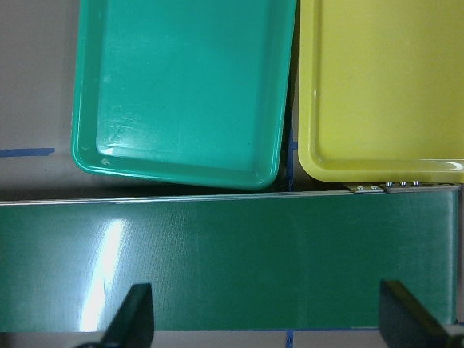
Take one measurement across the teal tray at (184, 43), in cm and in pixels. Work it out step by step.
Real span ≈ 25.0 cm
Edge pixels: (77, 61), (287, 77)
Span in pixels = √((287 − 77)² + (77 − 61)²) = 211 px
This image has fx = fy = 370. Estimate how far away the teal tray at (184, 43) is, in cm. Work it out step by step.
Distance = focal length × real span ÷ span in pixels = 370 × 25.0 ÷ 211 = 43.8 cm
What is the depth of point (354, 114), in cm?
45.6
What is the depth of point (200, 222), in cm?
40.6
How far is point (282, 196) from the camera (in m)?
0.40
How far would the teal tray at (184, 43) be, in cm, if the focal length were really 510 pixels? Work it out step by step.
Distance = focal length × real span ÷ span in pixels = 510 × 25.0 ÷ 211 = 60.4 cm
